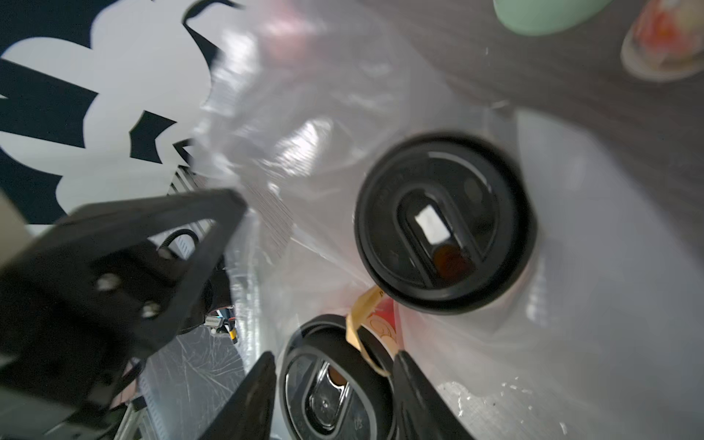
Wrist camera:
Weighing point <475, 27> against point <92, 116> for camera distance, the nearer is point <475, 27>.
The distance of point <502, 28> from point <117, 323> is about 37.5 cm.
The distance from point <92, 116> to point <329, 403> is 57.1 cm.
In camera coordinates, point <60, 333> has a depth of 9.9 cm.
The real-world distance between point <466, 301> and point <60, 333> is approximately 16.9 cm.
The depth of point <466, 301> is 10.9 cm.
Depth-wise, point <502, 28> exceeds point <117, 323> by 13.5 cm.
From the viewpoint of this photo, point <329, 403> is 14.5 cm away.
